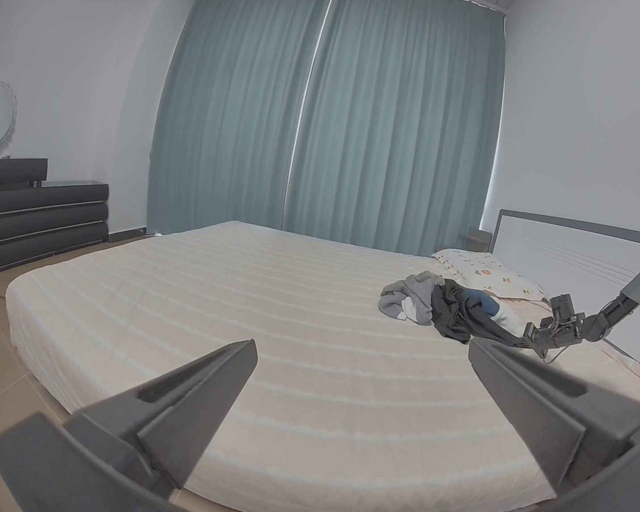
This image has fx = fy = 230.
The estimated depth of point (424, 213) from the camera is 1.75 m.
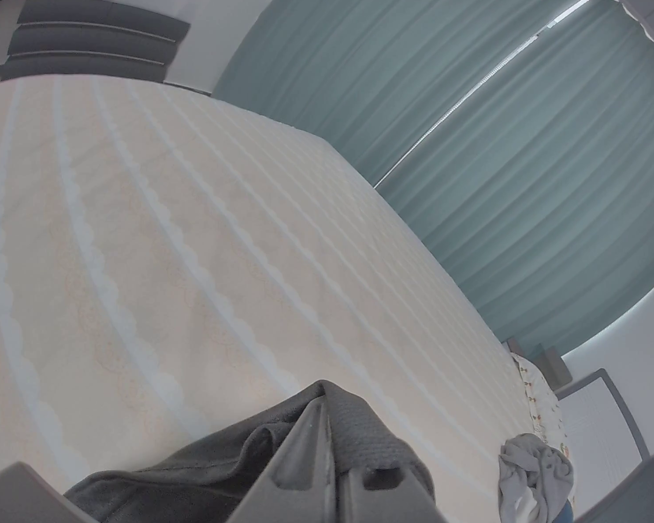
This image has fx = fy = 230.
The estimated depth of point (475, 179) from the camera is 1.07 m.
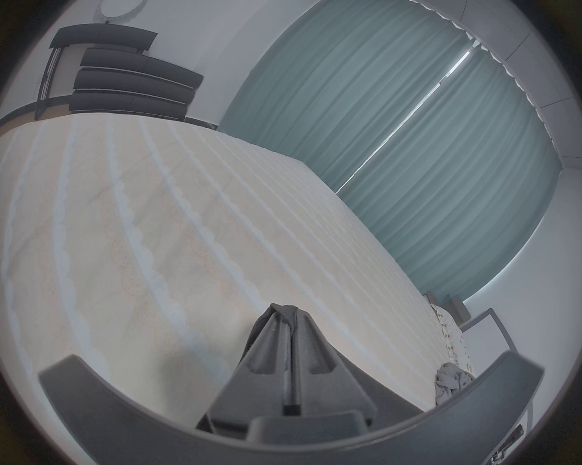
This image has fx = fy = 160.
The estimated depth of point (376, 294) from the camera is 0.37 m.
